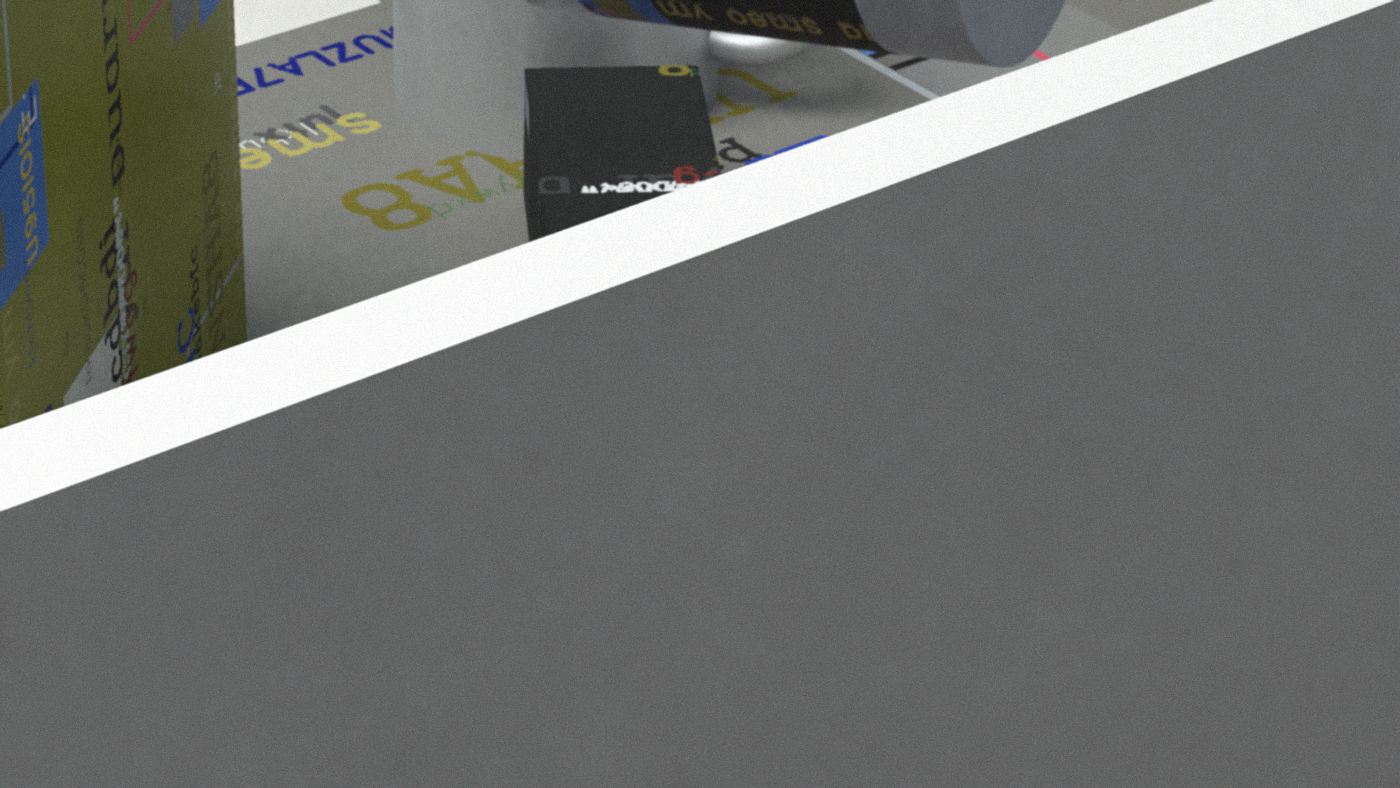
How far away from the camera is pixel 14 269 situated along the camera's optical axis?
72.8 centimetres

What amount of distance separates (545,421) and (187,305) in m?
0.231

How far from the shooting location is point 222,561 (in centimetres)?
60.1

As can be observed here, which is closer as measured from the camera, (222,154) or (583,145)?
(222,154)

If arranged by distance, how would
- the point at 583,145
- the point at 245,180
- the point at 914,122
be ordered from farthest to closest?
1. the point at 245,180
2. the point at 583,145
3. the point at 914,122

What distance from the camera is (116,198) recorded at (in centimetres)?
78.5

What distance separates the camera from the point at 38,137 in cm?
73.2

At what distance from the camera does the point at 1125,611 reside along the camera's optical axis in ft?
2.509

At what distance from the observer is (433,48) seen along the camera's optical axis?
1.005 m

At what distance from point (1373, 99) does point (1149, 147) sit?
0.206 feet

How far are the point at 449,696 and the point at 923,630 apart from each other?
11.5 centimetres

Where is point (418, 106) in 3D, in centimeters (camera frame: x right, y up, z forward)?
(-7.5, 7.7, 102.0)

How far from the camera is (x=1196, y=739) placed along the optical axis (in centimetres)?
80.1

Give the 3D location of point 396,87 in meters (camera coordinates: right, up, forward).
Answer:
(-0.083, 0.083, 1.035)

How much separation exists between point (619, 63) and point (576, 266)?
0.367 m

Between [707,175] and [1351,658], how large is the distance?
0.665ft

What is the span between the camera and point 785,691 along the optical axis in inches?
27.78

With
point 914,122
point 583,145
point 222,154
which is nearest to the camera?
point 914,122

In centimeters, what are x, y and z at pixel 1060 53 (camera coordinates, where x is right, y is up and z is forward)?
(10.2, 9.6, 107.3)

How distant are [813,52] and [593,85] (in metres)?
0.123

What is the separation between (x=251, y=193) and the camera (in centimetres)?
98.9

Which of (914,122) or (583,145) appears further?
(583,145)
